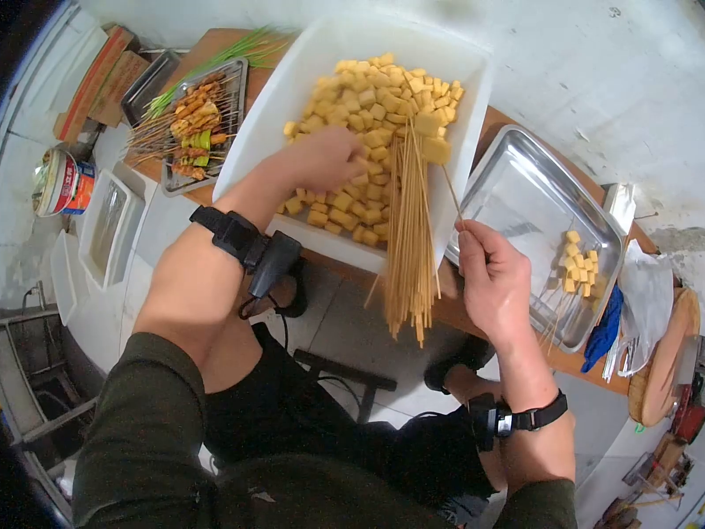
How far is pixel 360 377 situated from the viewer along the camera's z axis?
0.74 m

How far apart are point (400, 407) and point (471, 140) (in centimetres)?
75.3

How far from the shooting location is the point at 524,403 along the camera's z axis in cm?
21.3

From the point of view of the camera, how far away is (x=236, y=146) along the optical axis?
33.5cm

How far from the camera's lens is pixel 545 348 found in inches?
14.83

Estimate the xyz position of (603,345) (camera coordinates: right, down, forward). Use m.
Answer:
(0.585, 0.195, 0.408)

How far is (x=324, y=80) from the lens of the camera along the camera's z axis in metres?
0.41

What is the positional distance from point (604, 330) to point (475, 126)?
545 millimetres

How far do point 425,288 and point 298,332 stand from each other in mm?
550

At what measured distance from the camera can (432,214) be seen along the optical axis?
1.094 feet

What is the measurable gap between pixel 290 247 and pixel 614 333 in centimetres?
71.6

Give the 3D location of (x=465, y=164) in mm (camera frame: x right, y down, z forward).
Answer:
(149, -136, 324)

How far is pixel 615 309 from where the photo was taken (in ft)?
1.29

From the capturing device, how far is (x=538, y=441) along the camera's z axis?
194mm

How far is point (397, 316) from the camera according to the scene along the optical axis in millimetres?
296

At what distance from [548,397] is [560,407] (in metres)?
0.03

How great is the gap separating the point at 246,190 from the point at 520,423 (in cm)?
37.6

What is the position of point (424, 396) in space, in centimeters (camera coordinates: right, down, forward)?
(21.6, 41.0, 74.7)
